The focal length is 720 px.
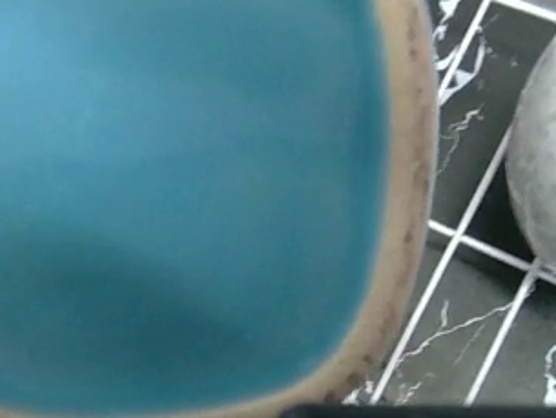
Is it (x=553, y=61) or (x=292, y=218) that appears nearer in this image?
(x=292, y=218)

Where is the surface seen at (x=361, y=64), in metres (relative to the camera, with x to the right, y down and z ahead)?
(0.007, -0.013, 0.066)

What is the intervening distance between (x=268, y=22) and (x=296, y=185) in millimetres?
15

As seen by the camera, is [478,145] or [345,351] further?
[478,145]

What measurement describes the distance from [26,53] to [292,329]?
1.38 inches

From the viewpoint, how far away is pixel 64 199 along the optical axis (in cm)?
6.3

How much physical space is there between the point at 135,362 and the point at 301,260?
0.018 m

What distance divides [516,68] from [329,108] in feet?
0.831

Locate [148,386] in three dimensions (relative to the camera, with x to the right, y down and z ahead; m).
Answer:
(-0.012, 0.017, 0.068)

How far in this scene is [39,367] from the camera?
66 millimetres

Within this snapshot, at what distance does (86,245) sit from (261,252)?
1.6 cm

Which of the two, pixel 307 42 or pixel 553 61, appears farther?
pixel 553 61

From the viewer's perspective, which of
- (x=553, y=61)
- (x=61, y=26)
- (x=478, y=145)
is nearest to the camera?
(x=61, y=26)

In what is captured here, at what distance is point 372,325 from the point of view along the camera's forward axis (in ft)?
0.234

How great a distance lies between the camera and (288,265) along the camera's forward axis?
6.8 centimetres

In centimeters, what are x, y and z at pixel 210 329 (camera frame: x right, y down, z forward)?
(-0.6, 1.1, 6.8)

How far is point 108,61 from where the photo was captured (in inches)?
2.39

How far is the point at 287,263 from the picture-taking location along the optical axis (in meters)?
0.068

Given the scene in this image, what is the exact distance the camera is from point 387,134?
6.8 centimetres

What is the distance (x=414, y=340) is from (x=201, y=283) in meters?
0.228

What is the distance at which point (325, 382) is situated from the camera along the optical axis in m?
0.071

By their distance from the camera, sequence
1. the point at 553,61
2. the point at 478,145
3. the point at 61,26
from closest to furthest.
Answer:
1. the point at 61,26
2. the point at 553,61
3. the point at 478,145

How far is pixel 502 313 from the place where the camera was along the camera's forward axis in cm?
28.2
